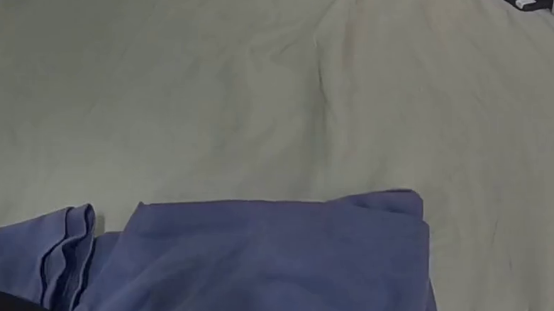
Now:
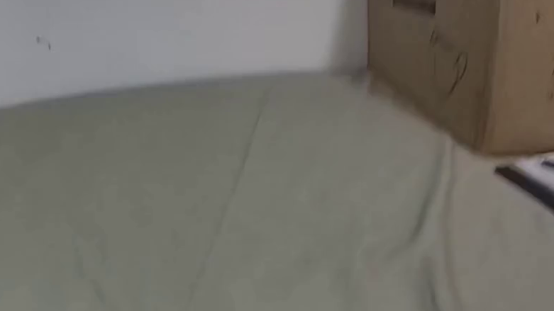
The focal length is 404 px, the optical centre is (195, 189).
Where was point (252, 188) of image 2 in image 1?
[163, 15]
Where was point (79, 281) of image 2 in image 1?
[0, 131]
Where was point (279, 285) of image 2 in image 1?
[164, 93]
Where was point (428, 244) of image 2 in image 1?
[330, 32]
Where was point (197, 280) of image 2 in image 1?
[92, 104]
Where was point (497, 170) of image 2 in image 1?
out of view
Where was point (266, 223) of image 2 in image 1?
[166, 42]
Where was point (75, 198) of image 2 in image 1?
[11, 66]
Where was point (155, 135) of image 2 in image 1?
out of view
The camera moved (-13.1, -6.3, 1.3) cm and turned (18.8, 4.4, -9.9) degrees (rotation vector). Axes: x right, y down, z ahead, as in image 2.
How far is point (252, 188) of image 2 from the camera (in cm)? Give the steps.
In image 1: (163, 15)
Lens distortion: too large to triangulate
Depth by eye ≈ 52.6 cm
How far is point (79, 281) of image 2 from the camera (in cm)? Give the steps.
In image 1: (0, 131)
Lens distortion: too large to triangulate
Depth by eye ≈ 39.7 cm
